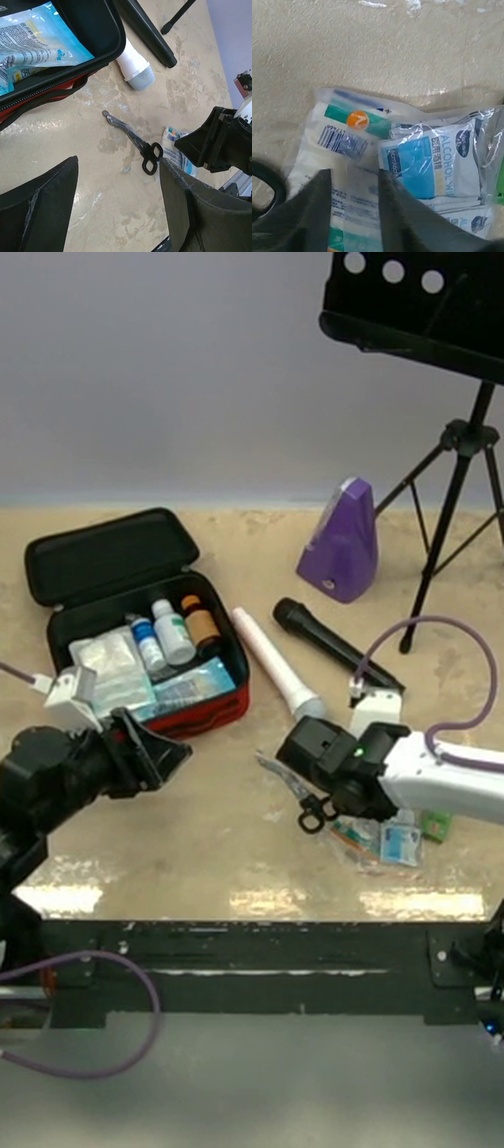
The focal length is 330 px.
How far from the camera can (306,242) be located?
7.4cm

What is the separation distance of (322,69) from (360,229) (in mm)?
88

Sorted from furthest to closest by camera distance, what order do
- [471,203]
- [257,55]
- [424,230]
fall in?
[471,203] > [257,55] > [424,230]

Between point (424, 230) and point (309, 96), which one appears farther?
point (309, 96)

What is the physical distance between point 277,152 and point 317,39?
0.058 metres

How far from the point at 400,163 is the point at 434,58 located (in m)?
0.055

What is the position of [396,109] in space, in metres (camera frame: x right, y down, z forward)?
(0.009, -0.008, 0.160)

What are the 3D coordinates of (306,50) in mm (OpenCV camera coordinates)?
(-33, -35, 152)

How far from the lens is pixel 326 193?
117 mm

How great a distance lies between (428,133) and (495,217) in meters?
0.086

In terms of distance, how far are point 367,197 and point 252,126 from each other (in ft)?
0.222

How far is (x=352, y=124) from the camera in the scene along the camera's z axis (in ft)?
0.509

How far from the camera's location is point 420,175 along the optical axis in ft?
0.517

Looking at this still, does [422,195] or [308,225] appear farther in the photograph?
[422,195]

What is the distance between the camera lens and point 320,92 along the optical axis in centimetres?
15.5

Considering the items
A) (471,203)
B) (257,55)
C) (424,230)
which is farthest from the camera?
(471,203)

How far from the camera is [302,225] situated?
0.081 metres

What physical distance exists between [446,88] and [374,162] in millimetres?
53

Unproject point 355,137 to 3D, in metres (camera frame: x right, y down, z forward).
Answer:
(-0.011, 0.006, 0.157)

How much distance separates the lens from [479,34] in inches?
6.63

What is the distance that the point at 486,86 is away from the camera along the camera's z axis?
0.579 feet

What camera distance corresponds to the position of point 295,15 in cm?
14.7
